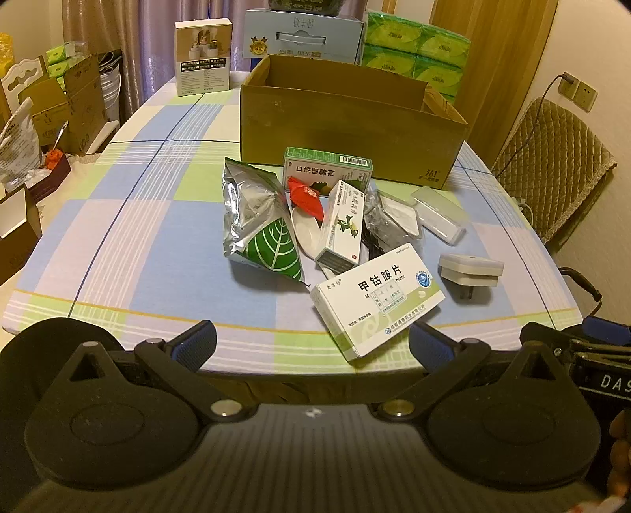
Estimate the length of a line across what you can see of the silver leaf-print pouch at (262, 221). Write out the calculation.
True span ≈ 7.6 cm
Endpoints: (223, 230), (290, 215)
Span in pixels = √((290 - 223)² + (230 - 215)²) = 69 px
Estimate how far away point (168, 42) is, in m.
1.201
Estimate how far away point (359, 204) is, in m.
0.359
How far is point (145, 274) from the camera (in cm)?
27.5
